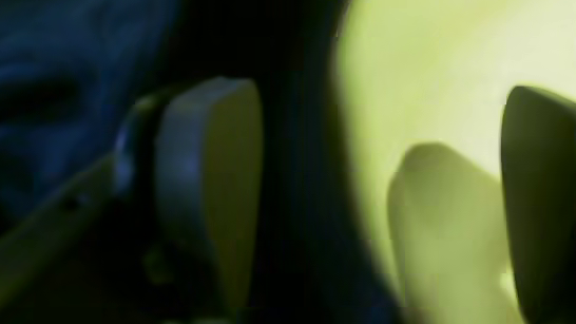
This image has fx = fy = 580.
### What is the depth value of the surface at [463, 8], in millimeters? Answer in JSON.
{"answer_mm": 158}

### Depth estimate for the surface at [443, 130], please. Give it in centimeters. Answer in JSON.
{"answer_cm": 15.9}

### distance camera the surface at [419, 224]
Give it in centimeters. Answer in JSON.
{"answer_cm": 16.1}

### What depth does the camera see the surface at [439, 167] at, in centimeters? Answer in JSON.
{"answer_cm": 15.9}

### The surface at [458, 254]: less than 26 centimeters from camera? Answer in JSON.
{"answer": true}

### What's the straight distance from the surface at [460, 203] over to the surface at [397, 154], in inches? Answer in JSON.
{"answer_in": 0.9}

